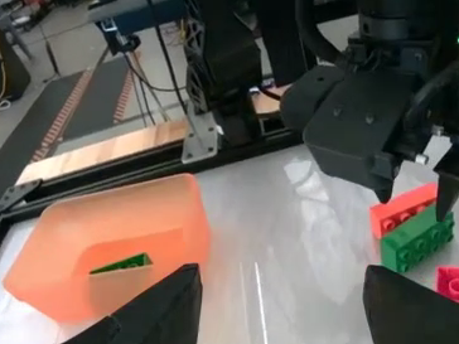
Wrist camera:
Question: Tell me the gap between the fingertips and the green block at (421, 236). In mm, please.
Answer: Approx. 249 millimetres

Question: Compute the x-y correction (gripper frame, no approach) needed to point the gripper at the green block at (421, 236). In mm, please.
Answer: Right by 128 millimetres and down by 74 millimetres

